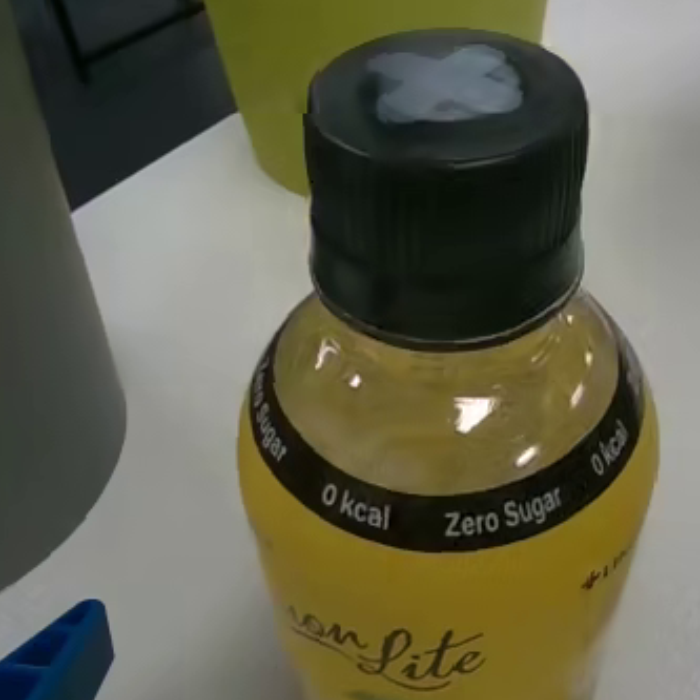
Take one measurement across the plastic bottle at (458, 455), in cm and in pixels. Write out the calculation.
Real size: about 5.7 cm
Opposite edges: (243, 411), (650, 496)
Size in the image = sqrt((650 - 243)^2 + (496 - 411)^2) = 416 px
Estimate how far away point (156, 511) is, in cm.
30.0
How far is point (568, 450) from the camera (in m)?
0.101
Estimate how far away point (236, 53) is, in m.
0.391
